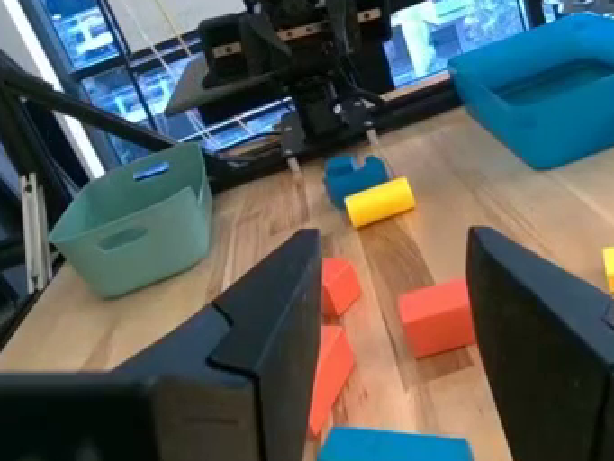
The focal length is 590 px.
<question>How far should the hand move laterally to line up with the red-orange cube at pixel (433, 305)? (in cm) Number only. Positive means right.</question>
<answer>+4.2</answer>
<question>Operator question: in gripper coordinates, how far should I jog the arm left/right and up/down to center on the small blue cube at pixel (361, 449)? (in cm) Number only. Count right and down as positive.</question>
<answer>[-0.3, +18.9]</answer>
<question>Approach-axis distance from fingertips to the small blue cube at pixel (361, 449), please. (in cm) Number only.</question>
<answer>12.7</answer>
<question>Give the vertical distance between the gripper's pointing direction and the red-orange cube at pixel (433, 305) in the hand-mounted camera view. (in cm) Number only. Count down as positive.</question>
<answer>+15.9</answer>
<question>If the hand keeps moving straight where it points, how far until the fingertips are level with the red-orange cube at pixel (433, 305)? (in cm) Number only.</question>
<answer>20.6</answer>
